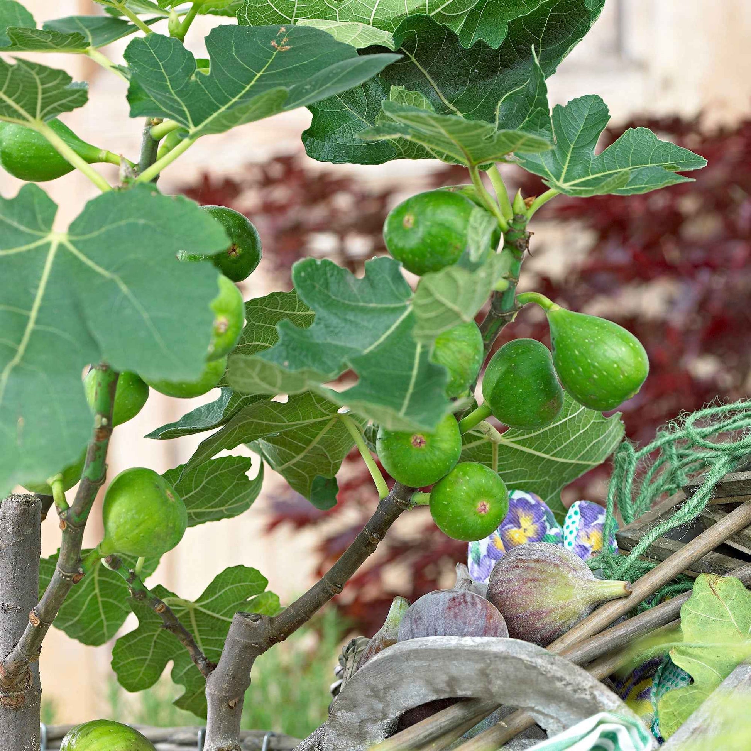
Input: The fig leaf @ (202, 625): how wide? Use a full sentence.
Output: The real width of the fig leaf @ (202, 625) is roughly 100 mm.
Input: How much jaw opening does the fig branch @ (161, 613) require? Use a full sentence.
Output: The estimated width of the fig branch @ (161, 613) is 7 mm.
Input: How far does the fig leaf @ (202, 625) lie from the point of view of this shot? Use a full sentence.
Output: From the lens, the fig leaf @ (202, 625) is about 690 mm away.
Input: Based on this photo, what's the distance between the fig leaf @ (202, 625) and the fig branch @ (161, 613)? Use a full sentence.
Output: The segment joining the fig leaf @ (202, 625) and the fig branch @ (161, 613) has a length of 83 mm.
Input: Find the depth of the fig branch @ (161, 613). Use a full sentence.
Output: Measured from the camera, the fig branch @ (161, 613) is 610 mm away.
